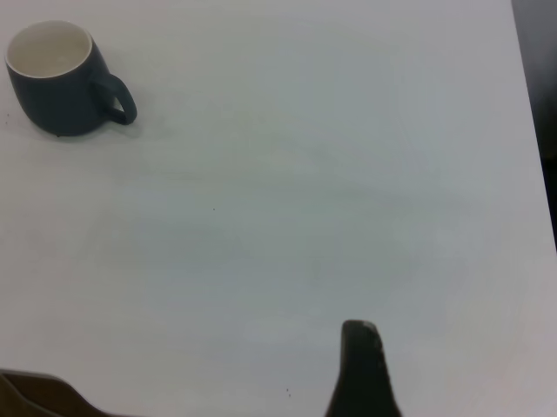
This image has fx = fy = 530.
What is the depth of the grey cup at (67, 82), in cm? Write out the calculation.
Physical span ≈ 9.6 cm
Edges: (24, 112), (102, 58)
Span in the image = sqrt((102 - 24)^2 + (112 - 58)^2) = 95 px
Distance = focal length * physical span / span in the image = 530 * 9.6 / 95 = 53.6 cm
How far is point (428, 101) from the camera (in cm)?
61.0
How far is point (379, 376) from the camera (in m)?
0.099
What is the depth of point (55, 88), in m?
0.496
